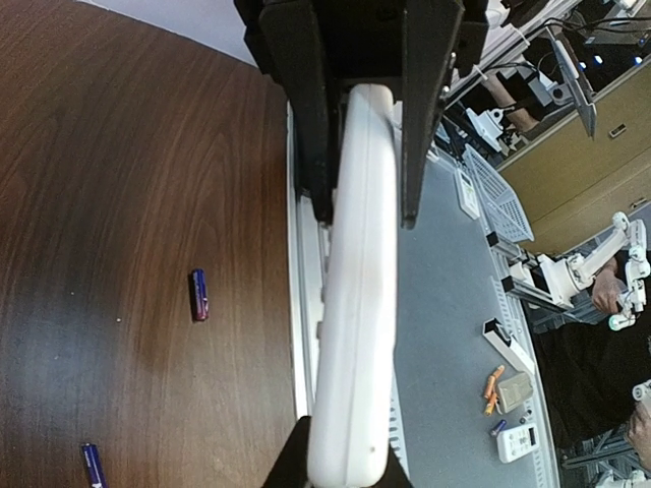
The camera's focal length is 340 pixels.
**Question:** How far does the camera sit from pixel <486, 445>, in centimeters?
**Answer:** Its depth is about 40.1 cm.

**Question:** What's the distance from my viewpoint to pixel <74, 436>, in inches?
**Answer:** Maybe 6.4 in.

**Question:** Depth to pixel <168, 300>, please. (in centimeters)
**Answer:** The depth is 25.4 cm.

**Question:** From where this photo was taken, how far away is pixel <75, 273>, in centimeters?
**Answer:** Looks like 21.2 cm.

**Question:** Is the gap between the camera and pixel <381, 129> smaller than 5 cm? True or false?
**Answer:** false

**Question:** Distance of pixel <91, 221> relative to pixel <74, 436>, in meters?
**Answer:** 0.170 m

